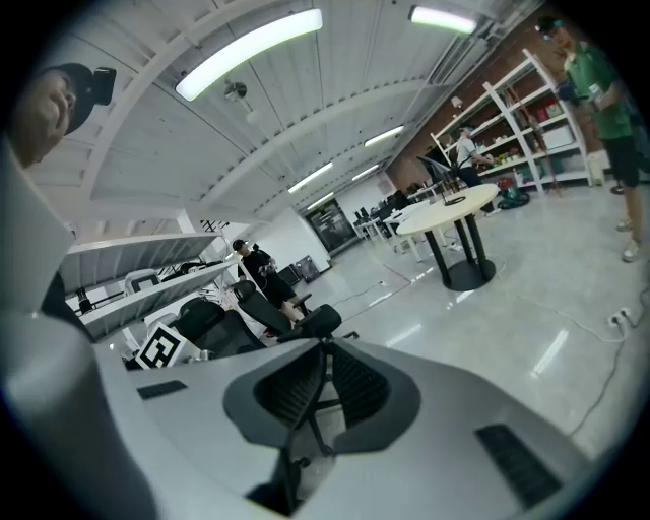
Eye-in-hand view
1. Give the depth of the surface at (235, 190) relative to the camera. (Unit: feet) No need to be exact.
8
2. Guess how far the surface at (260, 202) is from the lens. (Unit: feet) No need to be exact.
12
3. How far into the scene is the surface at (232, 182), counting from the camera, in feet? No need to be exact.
7
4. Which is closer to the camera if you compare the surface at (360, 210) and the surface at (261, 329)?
surface at (261, 329)
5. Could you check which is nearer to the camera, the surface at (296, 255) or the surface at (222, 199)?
surface at (222, 199)
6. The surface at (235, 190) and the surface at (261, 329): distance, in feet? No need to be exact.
9
